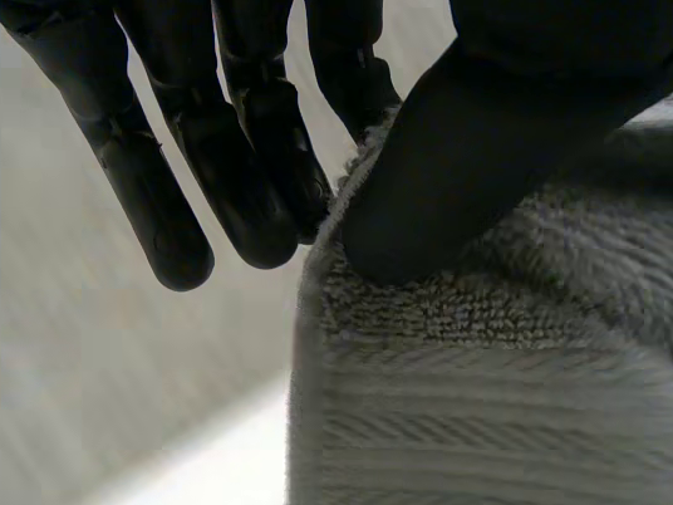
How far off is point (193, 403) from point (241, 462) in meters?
0.13

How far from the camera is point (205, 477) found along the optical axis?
433 mm

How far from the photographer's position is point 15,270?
48.1 centimetres

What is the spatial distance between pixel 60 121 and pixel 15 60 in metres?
0.07

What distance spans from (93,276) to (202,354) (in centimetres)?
14.0

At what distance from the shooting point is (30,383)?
490mm

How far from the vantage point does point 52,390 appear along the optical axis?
19.51 inches

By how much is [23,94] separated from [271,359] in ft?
1.21

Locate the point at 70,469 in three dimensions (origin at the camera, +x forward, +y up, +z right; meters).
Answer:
(0.505, -0.231, -0.283)

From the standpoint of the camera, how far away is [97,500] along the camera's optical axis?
1.652 feet

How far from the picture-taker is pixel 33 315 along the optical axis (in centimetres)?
48.7

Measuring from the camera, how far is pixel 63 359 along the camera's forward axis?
1.630 feet

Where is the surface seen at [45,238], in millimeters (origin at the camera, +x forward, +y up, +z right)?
(486, 15, -292)

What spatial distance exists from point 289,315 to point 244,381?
8.9cm

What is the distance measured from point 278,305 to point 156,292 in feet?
0.43

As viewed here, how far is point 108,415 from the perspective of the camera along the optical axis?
1.678 ft

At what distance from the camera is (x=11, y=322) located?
0.48 metres

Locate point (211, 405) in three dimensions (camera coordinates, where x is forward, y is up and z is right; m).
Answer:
(0.540, -0.171, -0.140)
